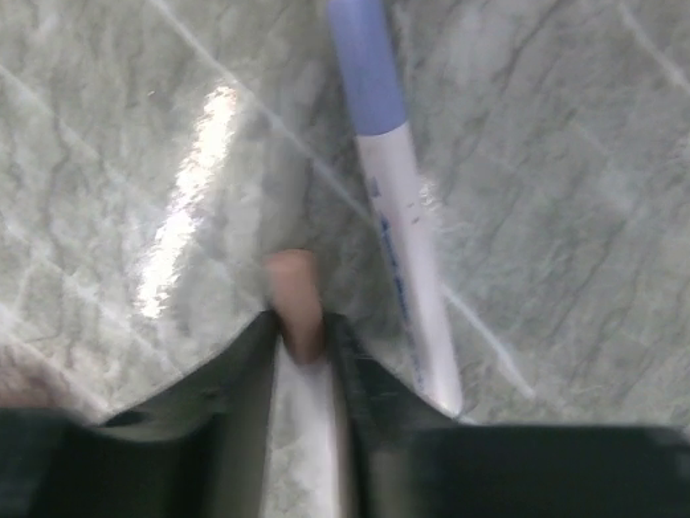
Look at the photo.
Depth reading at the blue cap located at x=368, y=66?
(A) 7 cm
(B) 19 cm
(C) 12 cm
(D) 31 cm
(C) 12 cm
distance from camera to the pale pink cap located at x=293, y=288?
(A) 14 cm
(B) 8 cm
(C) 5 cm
(A) 14 cm
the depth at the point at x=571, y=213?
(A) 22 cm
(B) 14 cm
(B) 14 cm
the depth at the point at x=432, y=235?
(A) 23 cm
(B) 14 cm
(B) 14 cm
